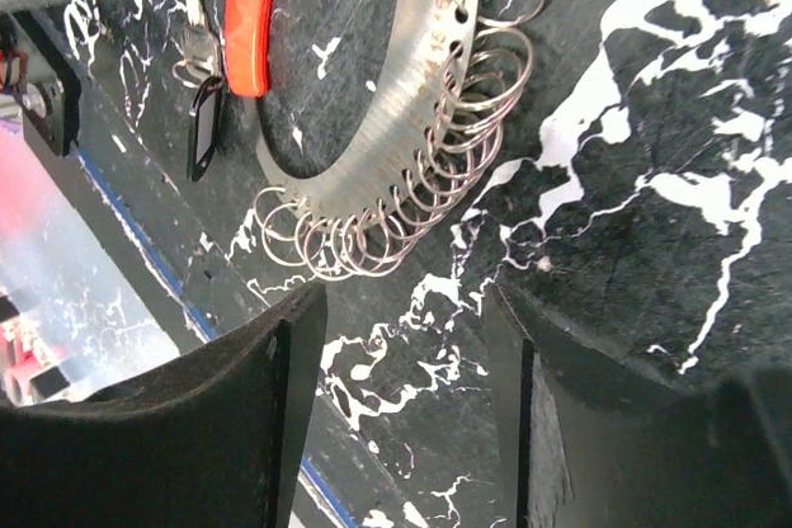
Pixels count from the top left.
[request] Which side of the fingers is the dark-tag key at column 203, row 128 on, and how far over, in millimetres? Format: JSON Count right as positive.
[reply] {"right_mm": -79}
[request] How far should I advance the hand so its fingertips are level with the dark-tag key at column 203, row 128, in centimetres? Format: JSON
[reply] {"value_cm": 8.4}
